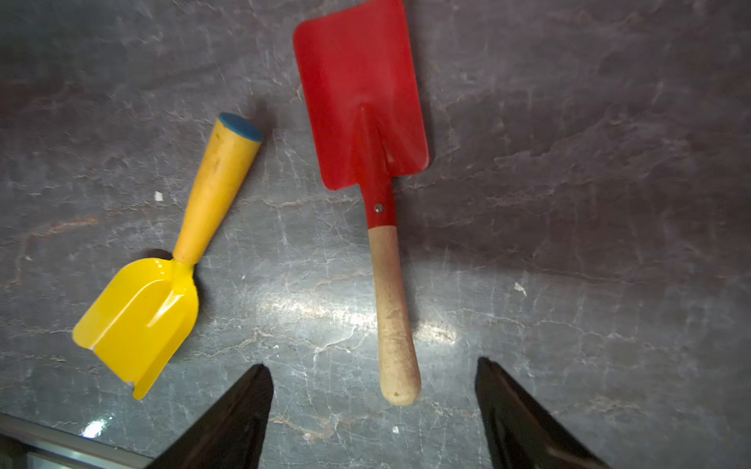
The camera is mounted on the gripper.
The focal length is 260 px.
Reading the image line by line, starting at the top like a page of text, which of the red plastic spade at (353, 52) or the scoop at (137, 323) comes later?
the scoop
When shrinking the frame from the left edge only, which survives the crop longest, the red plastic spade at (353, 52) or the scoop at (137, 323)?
the red plastic spade
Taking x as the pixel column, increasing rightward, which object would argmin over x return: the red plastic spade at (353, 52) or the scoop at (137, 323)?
the scoop
